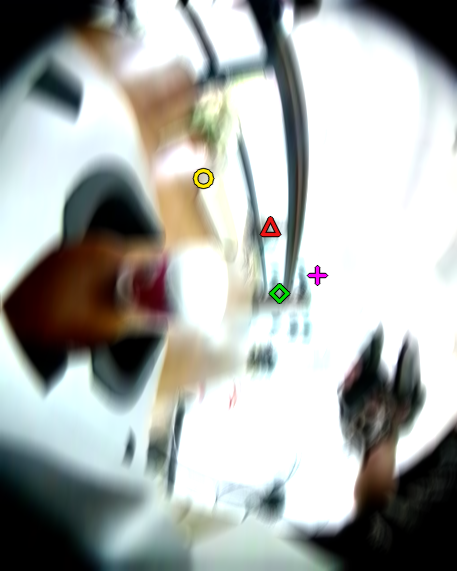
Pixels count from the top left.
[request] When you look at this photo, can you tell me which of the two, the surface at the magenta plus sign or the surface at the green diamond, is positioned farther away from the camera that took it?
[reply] The surface at the magenta plus sign lies farther out.
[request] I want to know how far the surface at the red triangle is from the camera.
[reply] Around 7.0 ft.
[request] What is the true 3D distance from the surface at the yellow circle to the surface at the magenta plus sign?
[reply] 13.3 ft or so.
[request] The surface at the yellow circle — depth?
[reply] Approximately 0.7 ft.
